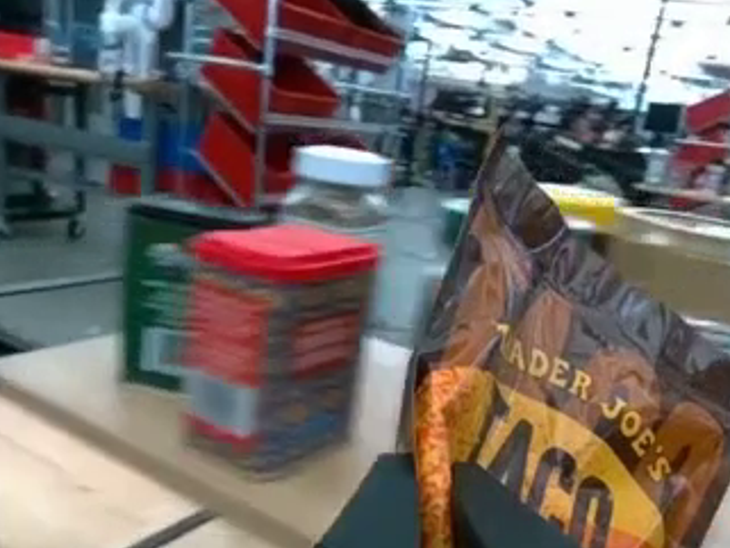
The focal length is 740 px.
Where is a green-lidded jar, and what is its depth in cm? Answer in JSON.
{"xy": [169, 221], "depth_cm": 30.1}
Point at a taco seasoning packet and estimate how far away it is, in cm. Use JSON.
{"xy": [574, 392], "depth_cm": 13.5}
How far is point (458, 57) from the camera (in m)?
4.736
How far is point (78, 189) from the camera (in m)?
4.128
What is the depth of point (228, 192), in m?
3.149
